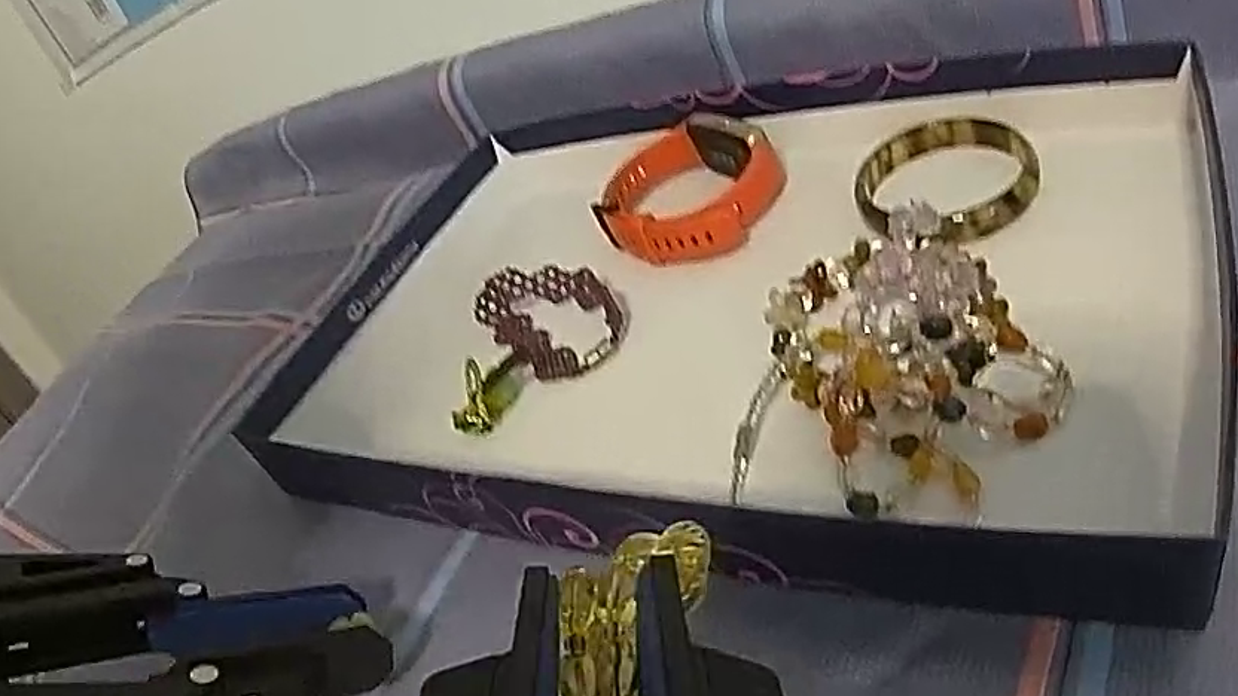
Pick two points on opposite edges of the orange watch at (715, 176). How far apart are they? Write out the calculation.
Physical size ~ 6.4 cm
Endpoints: (625, 252), (765, 136)
Apparent size = sqrt((765 - 625)**2 + (252 - 136)**2) = 182 px
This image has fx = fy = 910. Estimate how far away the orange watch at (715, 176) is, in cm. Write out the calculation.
Depth = focal length * physical size / apparent size = 910 * 6.4 / 182 = 32.0 cm
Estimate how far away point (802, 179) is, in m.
0.317
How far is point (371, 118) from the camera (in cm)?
53.7
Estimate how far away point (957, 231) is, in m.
0.254
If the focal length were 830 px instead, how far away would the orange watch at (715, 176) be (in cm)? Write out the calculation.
Depth = focal length * physical size / apparent size = 830 * 6.4 / 182 = 29.2 cm
